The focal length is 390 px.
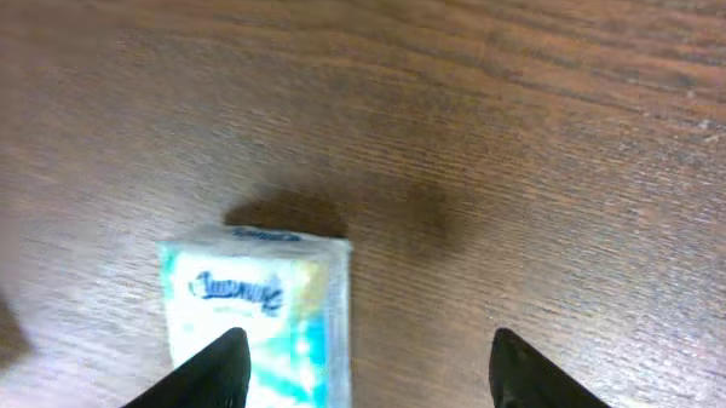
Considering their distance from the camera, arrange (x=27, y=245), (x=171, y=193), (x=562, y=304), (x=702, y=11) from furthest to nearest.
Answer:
(x=27, y=245) → (x=171, y=193) → (x=562, y=304) → (x=702, y=11)

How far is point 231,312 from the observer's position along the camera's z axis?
11.0cm

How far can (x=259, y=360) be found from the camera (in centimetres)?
11.0

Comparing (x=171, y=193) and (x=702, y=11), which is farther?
(x=171, y=193)

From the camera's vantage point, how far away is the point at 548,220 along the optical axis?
10.9cm

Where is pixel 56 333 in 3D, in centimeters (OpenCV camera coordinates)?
(-13.5, 5.7, 17.1)

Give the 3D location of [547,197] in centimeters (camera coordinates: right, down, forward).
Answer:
(5.1, -0.2, 10.8)

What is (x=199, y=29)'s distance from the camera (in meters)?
0.123

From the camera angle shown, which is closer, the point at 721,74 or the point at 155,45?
the point at 721,74

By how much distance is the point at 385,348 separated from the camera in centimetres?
13.0

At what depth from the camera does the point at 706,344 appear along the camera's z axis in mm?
105

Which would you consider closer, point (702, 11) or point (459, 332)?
point (702, 11)

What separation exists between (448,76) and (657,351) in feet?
0.318

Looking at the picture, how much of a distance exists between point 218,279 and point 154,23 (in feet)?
0.282

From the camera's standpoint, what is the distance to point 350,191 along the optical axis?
12.2 centimetres

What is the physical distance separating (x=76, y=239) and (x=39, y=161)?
0.033 m

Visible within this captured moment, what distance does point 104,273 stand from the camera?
6.14 inches

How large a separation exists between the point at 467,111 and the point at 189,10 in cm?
9.2

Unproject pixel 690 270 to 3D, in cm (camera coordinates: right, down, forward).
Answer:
(8.7, 1.8, 10.2)

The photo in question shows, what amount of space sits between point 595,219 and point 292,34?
10.1 cm

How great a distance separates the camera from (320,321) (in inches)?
4.31

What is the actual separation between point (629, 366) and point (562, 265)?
0.036 m

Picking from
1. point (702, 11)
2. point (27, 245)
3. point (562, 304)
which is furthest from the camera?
point (27, 245)
